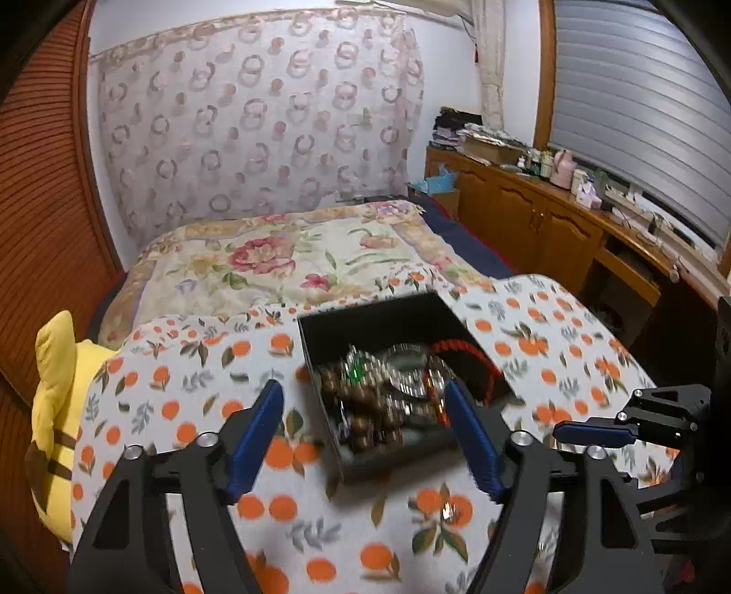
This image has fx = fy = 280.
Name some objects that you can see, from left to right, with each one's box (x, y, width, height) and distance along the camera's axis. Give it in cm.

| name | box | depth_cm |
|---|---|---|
| floral bedspread | [72, 276, 605, 318] | 14.9 |
| floral bedspread | [99, 201, 388, 148] | 96.7 |
| black box | [298, 292, 190, 191] | 25.3 |
| wooden cabinet | [456, 170, 42, 73] | 165.8 |
| cardboard box | [464, 136, 60, 29] | 137.8 |
| wooden cabinet | [490, 180, 54, 93] | 134.9 |
| wooden cabinet | [533, 200, 70, 94] | 110.3 |
| pink thermos | [550, 149, 27, 41] | 115.9 |

